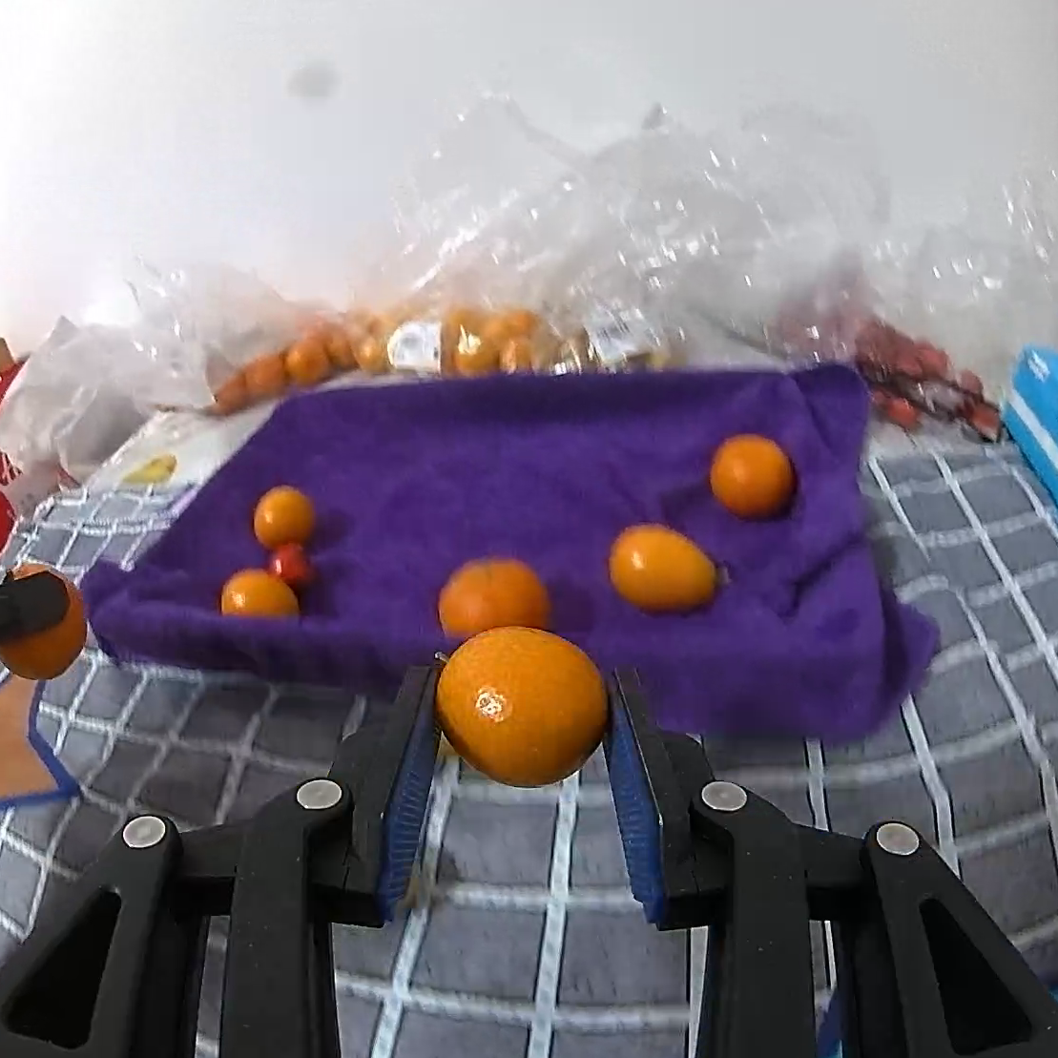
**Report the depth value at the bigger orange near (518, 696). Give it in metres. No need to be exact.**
0.10

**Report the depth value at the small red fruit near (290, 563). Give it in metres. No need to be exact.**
0.26

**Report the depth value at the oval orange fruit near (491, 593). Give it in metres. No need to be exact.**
0.21

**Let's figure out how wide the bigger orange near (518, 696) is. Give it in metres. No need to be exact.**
0.03

